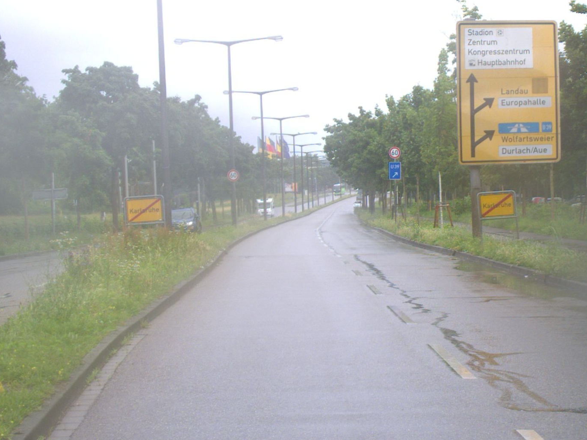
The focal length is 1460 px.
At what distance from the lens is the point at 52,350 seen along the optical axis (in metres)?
13.0

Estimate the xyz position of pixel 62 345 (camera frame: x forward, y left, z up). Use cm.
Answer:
(1343, 211, -114)

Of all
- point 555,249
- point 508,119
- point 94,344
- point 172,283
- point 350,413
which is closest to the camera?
point 350,413

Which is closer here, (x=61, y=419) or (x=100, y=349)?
(x=61, y=419)

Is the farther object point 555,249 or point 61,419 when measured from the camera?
point 555,249

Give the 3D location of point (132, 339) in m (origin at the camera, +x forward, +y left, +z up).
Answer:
(15.78, 1.73, -1.28)

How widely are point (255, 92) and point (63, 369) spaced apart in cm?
2616

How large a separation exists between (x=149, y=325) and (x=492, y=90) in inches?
1088

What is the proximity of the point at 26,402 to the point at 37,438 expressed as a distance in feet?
2.84

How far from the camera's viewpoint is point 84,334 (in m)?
14.5

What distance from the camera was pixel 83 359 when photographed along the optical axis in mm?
12372

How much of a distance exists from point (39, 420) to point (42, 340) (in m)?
4.38

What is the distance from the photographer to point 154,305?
1914 centimetres

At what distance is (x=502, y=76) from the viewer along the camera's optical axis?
43598 millimetres

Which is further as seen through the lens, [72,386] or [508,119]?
[508,119]

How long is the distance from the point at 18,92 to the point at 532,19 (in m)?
21.4

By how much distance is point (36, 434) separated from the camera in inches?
350

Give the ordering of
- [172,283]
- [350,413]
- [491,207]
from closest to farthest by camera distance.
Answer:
[350,413] < [172,283] < [491,207]

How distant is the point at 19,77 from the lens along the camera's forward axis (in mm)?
54634

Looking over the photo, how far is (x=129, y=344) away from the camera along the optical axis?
49.1 feet

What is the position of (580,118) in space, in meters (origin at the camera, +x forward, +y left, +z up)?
(45.00, -8.84, 3.09)

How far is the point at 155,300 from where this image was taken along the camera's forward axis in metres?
19.7

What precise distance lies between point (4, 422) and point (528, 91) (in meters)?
36.0
